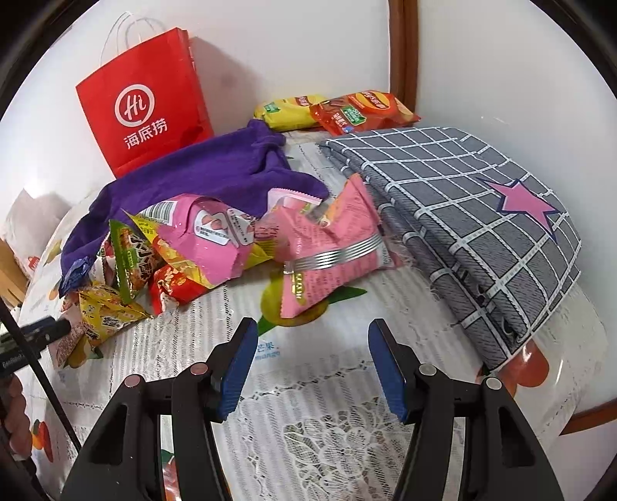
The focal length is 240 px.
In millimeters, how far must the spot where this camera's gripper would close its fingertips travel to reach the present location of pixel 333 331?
28

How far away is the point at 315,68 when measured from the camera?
0.414 m

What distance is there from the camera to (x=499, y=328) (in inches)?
4.79

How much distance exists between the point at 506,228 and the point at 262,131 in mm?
349

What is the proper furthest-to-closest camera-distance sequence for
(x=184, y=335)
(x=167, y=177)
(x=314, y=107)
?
(x=314, y=107) > (x=167, y=177) > (x=184, y=335)

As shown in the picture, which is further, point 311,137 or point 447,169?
point 311,137

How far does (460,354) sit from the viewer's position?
13.1 centimetres

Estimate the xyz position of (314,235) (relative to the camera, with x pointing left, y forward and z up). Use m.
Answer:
(-0.001, 0.154, 0.018)

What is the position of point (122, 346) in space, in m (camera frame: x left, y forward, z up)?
(0.170, 0.151, -0.074)

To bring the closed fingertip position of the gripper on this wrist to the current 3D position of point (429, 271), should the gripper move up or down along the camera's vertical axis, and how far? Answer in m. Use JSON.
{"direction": "up", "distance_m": 0.030}

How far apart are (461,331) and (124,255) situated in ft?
0.896

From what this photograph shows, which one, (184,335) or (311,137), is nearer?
(184,335)

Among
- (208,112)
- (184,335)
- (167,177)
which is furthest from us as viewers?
(208,112)

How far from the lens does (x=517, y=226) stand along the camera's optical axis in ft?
0.522

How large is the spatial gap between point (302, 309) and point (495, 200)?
22.6 centimetres

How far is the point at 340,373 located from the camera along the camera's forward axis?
0.442ft

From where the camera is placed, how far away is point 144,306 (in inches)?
7.04

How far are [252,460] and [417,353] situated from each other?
0.124 metres

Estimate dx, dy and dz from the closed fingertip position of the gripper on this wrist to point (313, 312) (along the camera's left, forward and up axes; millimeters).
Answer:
(1, 34, 2)

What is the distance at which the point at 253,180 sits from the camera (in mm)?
223

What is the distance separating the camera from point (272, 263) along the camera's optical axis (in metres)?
0.197

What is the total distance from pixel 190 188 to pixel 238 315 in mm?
230

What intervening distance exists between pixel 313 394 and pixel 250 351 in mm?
54

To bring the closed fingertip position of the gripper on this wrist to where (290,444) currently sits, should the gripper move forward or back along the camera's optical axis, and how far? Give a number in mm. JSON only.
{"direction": "back", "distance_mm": 21}

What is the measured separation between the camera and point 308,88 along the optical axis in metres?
0.450

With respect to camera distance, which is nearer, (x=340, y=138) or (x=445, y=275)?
(x=445, y=275)

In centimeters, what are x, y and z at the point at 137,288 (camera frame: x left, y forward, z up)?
(15.3, 16.5, -2.2)
